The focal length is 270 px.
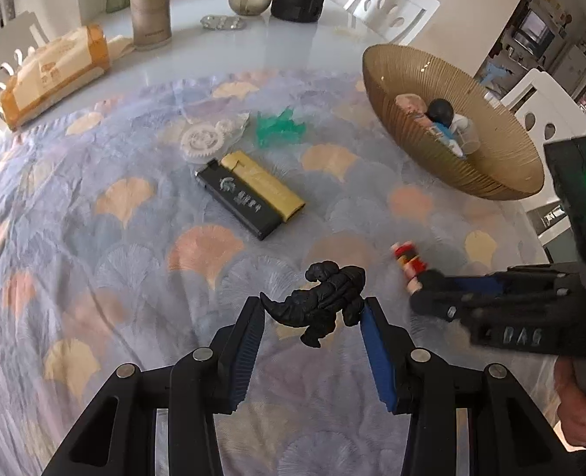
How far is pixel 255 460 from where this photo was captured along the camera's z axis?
0.13m

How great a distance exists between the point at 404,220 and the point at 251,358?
0.622 feet

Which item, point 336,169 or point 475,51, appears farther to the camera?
point 475,51

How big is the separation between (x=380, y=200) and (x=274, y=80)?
8.06 inches

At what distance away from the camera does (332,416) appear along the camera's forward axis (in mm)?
148

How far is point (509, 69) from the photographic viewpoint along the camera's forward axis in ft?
7.80

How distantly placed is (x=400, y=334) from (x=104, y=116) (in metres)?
0.35

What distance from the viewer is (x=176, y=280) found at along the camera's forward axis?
0.571 feet

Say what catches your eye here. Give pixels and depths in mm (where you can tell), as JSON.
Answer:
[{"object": "tissue pack", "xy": [51, 74]}, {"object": "black lighter", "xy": [239, 200], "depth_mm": 198}, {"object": "white gear", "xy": [202, 139], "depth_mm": 220}, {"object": "yellow lighter", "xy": [264, 186], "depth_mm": 208}]

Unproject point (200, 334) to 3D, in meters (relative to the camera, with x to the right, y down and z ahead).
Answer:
(-0.061, 0.063, 0.161)

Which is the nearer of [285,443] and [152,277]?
[285,443]

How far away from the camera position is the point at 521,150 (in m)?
0.25

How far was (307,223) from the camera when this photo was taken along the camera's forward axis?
0.21 metres

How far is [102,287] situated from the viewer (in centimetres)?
16.0

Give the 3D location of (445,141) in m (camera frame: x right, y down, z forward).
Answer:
(0.172, -0.111, 0.256)

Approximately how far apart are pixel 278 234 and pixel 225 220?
0.04 m

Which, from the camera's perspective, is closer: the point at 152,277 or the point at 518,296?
the point at 518,296

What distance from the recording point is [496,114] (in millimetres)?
282
